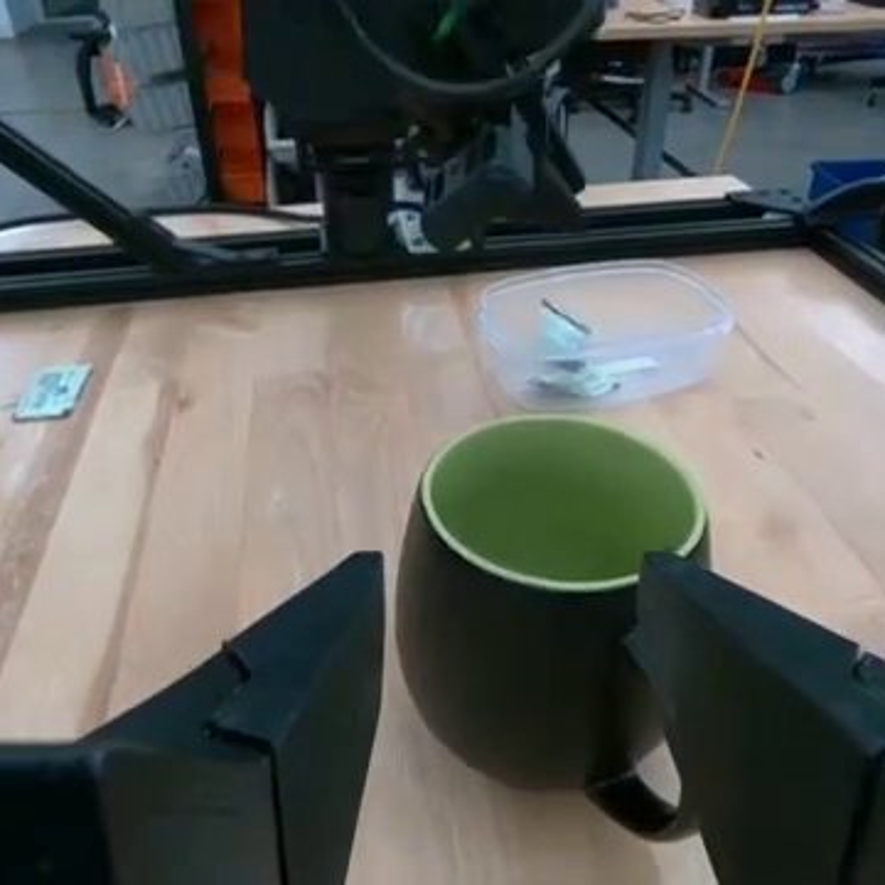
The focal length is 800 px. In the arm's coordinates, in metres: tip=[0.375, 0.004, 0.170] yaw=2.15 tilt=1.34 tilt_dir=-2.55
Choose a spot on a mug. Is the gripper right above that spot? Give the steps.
Mug: pixel (551, 591)
Where the gripper would land: below the image
Error right in the image ≈ 0.018 m
Error up in the image ≈ 0.071 m
Image right, in the arm's axes = (cos(yaw), sin(yaw)) = (cos(2.15), sin(2.15)) = (-0.547, 0.837)
Image up, in the arm's axes = (-sin(yaw), cos(yaw)) = (-0.837, -0.547)
Move = error right × image right + error up × image up = 0.018 × (-0.547, 0.837) + 0.071 × (-0.837, -0.547) = (-0.069, -0.024) m
Goal = tip + move = (0.375, 0.004) + (-0.069, -0.024) = (0.306, -0.020) m
Length of the move = √((-0.069)² + (-0.024)²) = 0.073 m
Lined up (within 0.02 m)? 0.073 ≥ 0.02, so no
